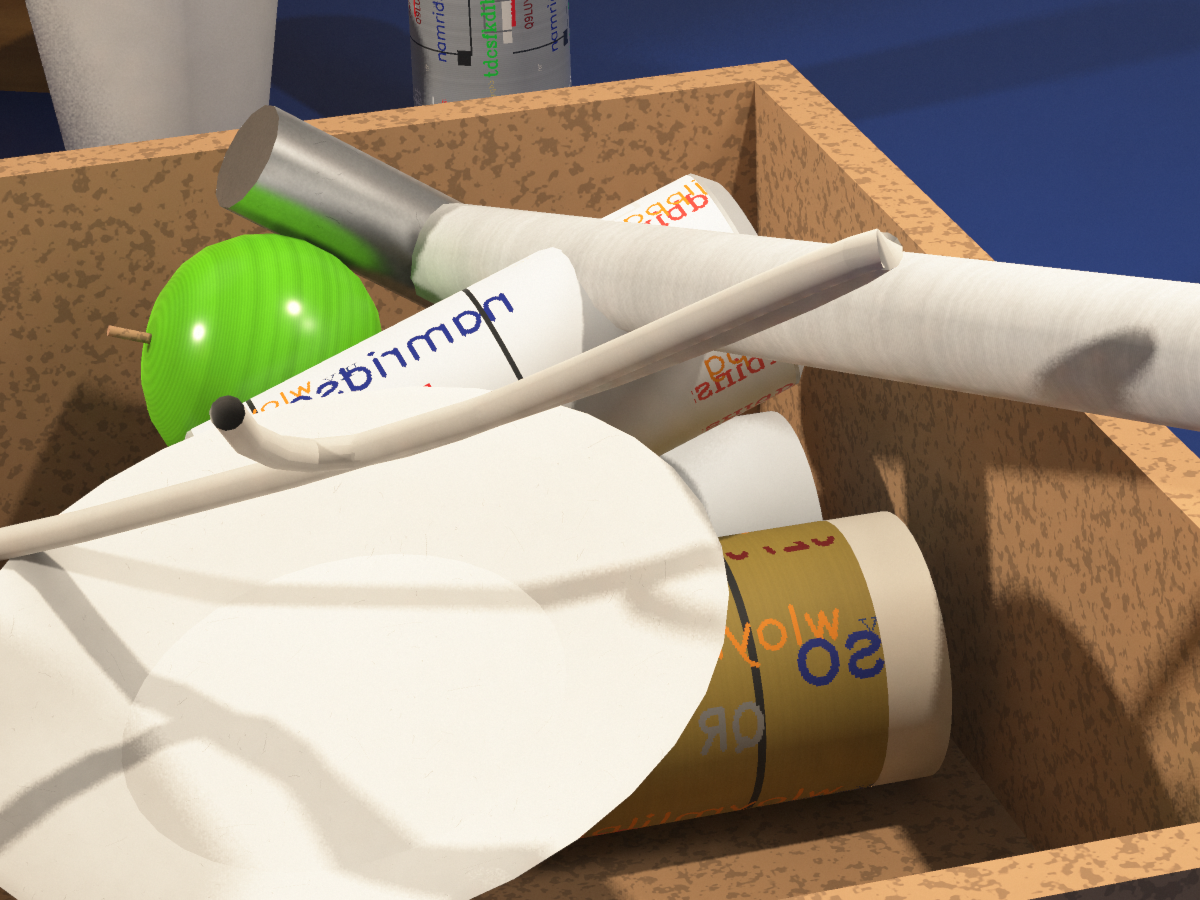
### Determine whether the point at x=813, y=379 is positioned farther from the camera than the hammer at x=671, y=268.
Yes.

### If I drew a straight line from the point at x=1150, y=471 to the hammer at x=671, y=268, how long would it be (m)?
0.109 m.

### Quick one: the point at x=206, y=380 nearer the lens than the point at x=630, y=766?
No.

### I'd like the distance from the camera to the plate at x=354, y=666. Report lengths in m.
0.739 m.

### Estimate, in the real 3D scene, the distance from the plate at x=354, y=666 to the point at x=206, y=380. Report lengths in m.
0.114 m.

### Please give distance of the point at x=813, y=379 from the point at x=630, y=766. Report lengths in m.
0.261 m.

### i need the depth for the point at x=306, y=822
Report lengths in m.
0.706 m.

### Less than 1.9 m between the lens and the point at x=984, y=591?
Yes.

